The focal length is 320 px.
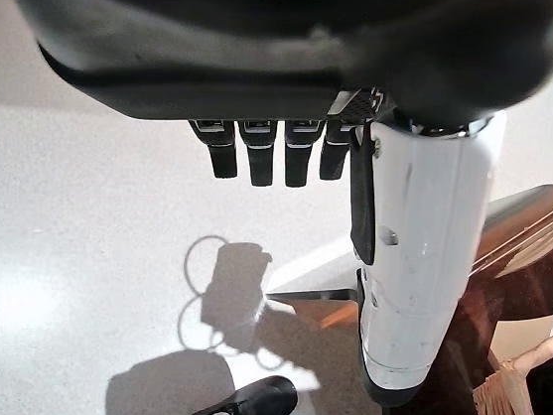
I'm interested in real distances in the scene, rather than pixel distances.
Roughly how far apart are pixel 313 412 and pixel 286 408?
0.159ft

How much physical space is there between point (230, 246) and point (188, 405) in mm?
265

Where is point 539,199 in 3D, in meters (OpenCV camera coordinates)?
(0.276, -0.009, 0.331)

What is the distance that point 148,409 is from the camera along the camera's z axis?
0.503 m

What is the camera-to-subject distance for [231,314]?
0.572 m

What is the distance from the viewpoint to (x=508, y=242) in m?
0.302

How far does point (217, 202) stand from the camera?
2.141 feet

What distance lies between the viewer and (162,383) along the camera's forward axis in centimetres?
51.8

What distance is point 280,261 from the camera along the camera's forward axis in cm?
62.1

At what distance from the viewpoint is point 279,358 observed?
1.824 feet

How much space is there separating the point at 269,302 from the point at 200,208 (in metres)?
0.226

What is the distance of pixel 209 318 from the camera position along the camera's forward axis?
0.565 metres

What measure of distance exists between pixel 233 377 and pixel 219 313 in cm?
10.5

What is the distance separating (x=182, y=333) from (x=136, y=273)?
0.133 m

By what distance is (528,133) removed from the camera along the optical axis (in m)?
0.857

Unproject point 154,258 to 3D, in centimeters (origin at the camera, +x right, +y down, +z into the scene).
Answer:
(-22.2, 9.3, 59.1)

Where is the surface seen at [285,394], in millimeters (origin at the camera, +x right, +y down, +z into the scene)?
(15, 305, 526)

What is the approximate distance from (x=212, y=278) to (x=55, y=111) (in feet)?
1.632
